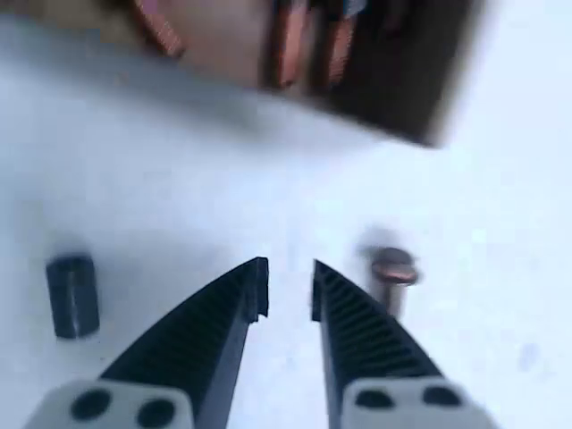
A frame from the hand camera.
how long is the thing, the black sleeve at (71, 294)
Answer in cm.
3.5
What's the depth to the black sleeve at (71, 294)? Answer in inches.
6.5
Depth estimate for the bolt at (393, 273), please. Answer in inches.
6.3
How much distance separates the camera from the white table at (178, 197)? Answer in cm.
16.9
